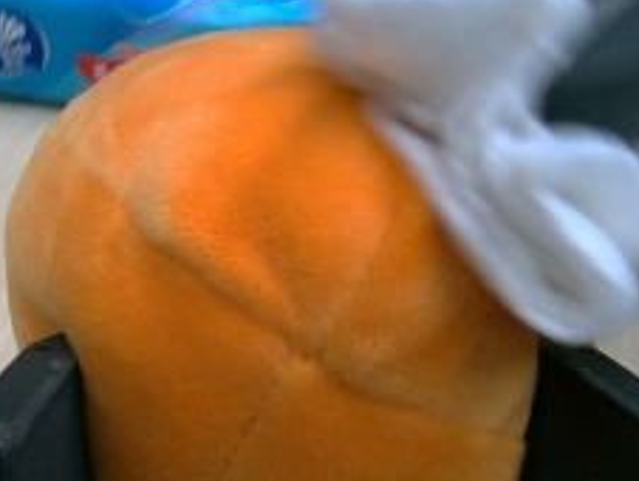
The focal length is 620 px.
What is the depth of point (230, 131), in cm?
7.5
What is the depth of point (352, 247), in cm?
6.6
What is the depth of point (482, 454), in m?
0.073
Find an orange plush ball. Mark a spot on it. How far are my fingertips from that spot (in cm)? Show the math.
Where the fingertips would meet: pixel (301, 366), depth ~ 11.4 cm
Orange plush ball: pixel (272, 355), depth ~ 6.8 cm
Forward = object depth - fingertip depth = 6.8 - 11.4 = -4.6 cm
Right of the fingertips ~ -0.7 cm
Down from the fingertips ~ -0.4 cm
Straight-line distance = sqrt(forward**2 + right**2 + down**2) = sqrt((-4.6)**2 + (-0.7)**2 + (-0.4)**2) = 4.7 cm
